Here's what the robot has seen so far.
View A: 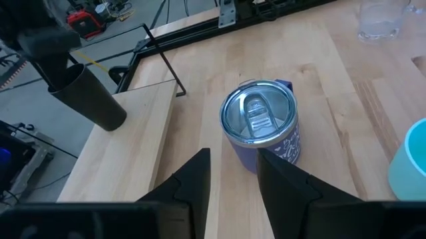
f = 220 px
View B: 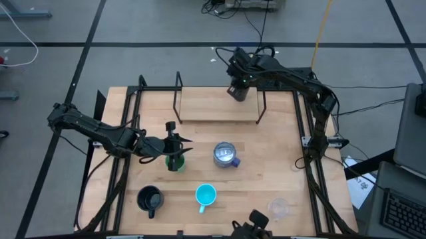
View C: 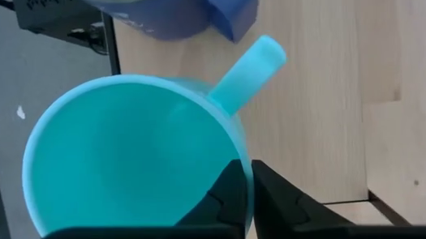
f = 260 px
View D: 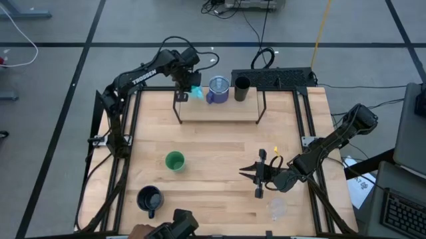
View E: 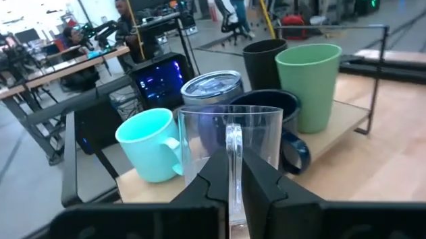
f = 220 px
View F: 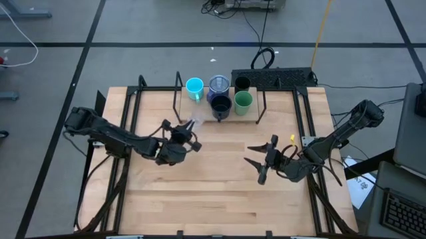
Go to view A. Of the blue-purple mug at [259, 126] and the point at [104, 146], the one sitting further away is the point at [104, 146].
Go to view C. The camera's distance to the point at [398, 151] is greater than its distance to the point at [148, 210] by 10.6cm.
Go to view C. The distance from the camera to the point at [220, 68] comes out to 21.0cm.
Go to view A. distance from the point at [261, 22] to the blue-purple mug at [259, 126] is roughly 42.5cm
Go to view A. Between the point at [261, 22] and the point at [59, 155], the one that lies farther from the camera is the point at [59, 155].
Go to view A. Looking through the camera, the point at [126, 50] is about 279.1cm away.
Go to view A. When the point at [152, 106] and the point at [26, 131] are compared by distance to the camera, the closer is the point at [152, 106].
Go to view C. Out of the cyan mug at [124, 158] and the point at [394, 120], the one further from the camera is the point at [394, 120].
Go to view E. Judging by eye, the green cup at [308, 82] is 28.9cm from the camera.
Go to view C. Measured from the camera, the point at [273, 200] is 7.0cm away.
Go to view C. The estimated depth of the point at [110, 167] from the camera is 13.2cm.
